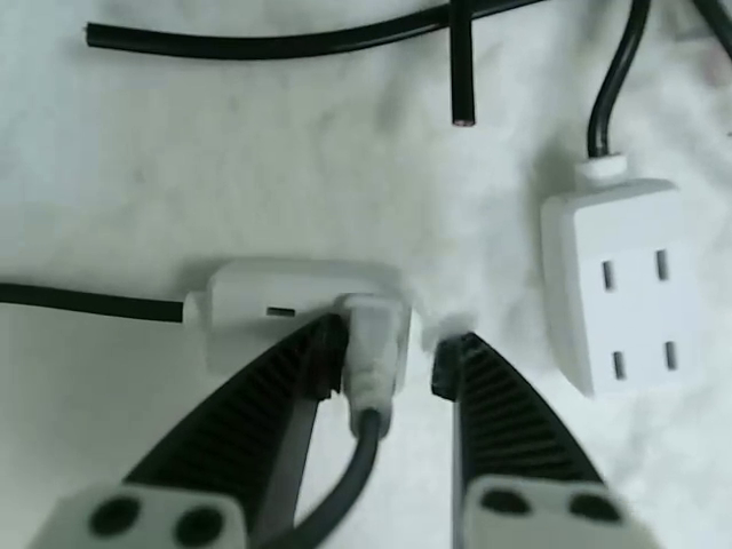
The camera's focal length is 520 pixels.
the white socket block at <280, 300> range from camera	11.8 centimetres
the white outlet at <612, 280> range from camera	10.6 centimetres
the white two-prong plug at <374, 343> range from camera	11.3 centimetres
